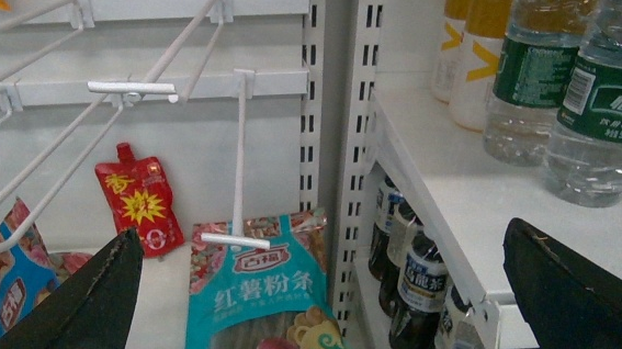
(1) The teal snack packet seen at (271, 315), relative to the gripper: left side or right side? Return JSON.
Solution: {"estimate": "left"}
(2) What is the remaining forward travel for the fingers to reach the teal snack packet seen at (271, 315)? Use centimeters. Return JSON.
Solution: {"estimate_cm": 26.1}
